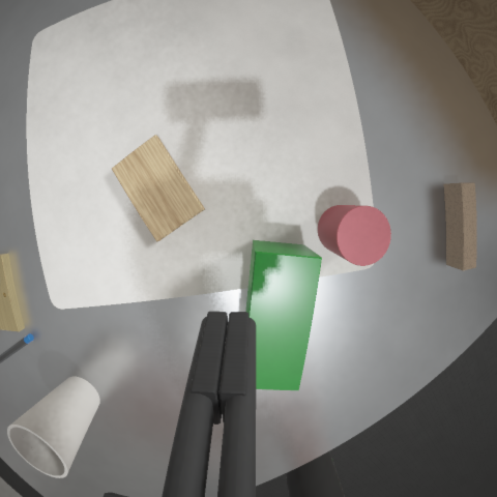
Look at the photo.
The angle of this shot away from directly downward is 9 deg.
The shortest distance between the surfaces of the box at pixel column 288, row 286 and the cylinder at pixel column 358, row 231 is 1.3 centimetres.
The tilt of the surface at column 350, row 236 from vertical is 90 deg.
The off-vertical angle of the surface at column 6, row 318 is 90 deg.
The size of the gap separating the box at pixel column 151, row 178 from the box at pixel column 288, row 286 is 4.5 centimetres.
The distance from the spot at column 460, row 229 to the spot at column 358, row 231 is 12.2 centimetres.
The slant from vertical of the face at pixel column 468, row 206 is 88 deg.
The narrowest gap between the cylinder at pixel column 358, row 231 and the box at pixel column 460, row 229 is 9.3 centimetres.
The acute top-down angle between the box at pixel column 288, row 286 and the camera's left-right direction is 85 deg.
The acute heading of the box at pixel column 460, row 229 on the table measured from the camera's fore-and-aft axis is 4 deg.
